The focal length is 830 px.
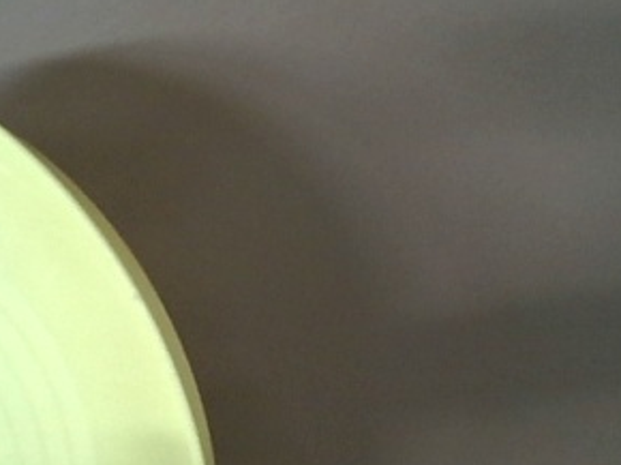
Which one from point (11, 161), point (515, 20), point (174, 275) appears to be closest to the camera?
point (11, 161)

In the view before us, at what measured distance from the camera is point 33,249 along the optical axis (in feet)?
0.589

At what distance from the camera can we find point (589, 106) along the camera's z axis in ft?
0.755

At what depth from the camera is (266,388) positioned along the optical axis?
0.850 ft

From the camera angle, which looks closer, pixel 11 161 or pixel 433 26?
pixel 11 161

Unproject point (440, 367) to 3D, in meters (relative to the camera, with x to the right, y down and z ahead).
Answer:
(0.039, 0.041, 0.253)

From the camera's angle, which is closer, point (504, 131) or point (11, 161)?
point (11, 161)

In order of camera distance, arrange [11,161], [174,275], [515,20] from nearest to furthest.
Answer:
[11,161], [515,20], [174,275]

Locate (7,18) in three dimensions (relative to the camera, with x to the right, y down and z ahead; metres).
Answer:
(-0.088, -0.062, 0.237)

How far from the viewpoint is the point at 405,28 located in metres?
0.229

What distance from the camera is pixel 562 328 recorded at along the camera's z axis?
0.810 ft

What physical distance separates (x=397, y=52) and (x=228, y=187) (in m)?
0.062

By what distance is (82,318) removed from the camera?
0.179m

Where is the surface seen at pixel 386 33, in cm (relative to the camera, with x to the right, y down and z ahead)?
(2.1, -5.5, 22.9)

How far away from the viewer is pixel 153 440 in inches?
6.99

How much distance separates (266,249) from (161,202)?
3.4 centimetres

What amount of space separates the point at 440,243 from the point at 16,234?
120 mm

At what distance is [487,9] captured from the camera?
0.741 feet

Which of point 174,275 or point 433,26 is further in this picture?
point 174,275

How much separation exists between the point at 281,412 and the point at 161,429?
0.292ft

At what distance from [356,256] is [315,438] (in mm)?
62

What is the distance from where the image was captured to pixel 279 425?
0.860 ft

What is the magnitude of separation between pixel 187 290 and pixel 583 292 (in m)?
0.117
